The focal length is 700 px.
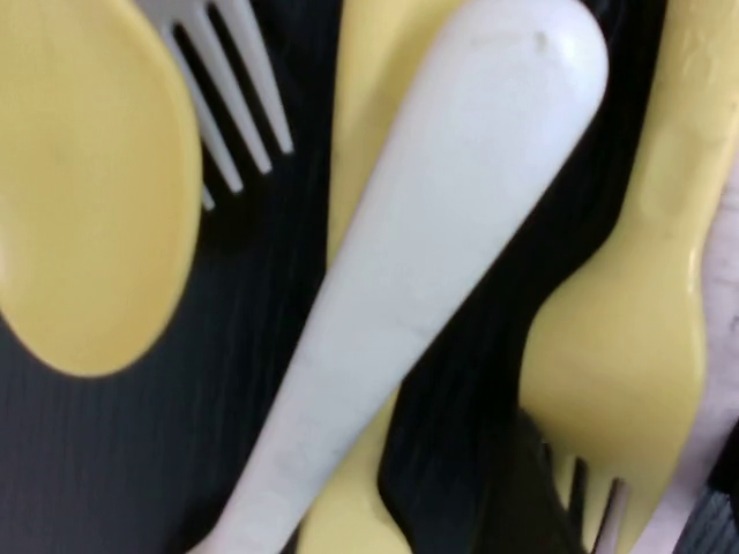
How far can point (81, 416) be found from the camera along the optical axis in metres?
0.128

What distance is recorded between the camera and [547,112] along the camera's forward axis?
0.081m

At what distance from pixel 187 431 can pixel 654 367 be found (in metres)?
0.079

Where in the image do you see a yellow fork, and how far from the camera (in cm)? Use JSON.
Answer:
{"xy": [624, 345], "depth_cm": 9.5}

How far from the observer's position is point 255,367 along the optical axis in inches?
4.70

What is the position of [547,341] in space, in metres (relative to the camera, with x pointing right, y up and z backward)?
(0.026, -0.008, -0.100)

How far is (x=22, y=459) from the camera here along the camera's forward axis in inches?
5.26

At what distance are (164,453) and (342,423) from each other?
4.2cm

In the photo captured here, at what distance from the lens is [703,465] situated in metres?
0.108

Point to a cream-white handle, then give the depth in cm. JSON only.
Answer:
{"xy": [427, 266], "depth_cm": 9.1}

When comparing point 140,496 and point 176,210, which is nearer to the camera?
point 176,210

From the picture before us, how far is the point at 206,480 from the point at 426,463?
0.042m

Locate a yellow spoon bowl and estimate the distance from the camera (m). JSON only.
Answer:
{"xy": [80, 196], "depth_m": 0.094}

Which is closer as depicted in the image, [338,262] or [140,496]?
[338,262]

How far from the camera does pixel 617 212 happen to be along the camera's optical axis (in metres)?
0.099

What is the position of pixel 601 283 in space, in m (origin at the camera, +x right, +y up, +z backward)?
(0.032, 0.000, -0.095)

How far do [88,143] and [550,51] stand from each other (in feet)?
0.193

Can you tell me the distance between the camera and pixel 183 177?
0.091 metres

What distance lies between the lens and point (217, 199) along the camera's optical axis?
108 mm
